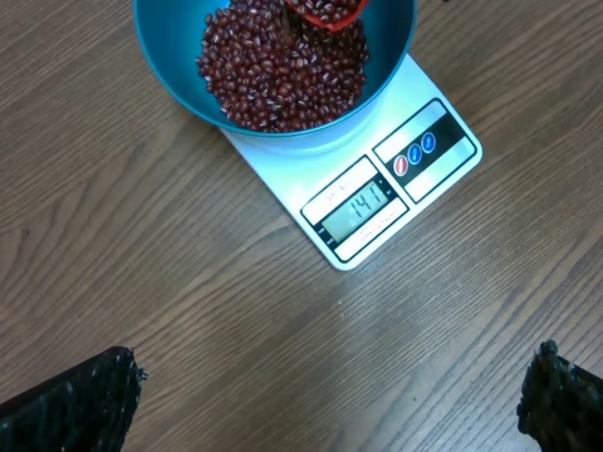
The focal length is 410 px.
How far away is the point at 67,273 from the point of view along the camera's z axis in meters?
0.34

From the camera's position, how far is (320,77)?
0.28 meters

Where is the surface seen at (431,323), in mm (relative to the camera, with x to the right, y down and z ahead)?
(105, 78, 320)

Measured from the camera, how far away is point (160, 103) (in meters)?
0.35

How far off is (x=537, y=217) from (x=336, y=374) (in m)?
0.21

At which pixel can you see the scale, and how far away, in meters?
(439, 170), 0.313 meters

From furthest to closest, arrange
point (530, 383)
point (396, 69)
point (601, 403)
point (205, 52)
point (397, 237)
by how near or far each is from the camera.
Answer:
point (397, 237)
point (205, 52)
point (396, 69)
point (530, 383)
point (601, 403)

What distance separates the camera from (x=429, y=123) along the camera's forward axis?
1.023ft

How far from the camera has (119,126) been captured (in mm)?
348

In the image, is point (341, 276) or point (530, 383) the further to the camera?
point (341, 276)

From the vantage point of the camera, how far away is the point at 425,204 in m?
0.31

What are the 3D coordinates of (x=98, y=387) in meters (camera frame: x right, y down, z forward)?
(-0.040, 0.032, 0.084)

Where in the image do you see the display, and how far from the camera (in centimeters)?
(356, 205), 31.2 centimeters

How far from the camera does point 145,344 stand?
33.2cm

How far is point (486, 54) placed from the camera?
13.18 inches

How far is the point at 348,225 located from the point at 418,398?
5.86 inches

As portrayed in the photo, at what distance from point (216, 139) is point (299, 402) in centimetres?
22.1

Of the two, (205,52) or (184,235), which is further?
(184,235)

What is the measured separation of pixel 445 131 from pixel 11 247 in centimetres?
35.7
